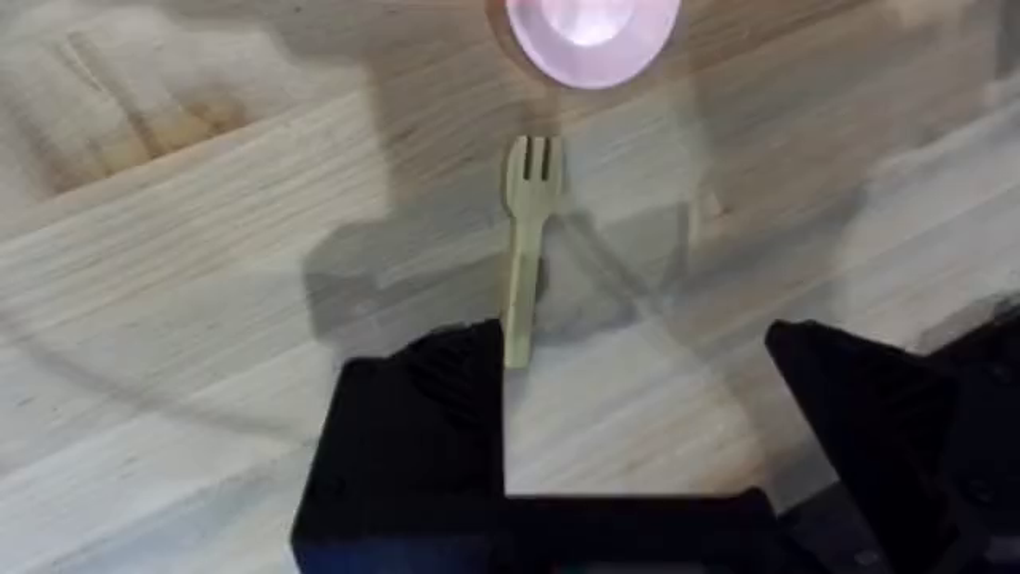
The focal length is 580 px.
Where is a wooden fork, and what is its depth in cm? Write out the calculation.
Position in the image: (525, 246)
Edges: (532, 136), (532, 330)
Apparent span = 330 − 136 = 194 px
True span ≈ 9.5 cm
Depth = focal length × true span ÷ apparent span = 580 × 9.5 ÷ 194 = 28.4 cm
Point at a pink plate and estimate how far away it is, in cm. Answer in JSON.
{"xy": [590, 34], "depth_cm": 24.8}
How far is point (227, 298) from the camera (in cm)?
24.0
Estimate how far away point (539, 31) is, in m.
0.238
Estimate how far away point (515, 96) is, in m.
0.252
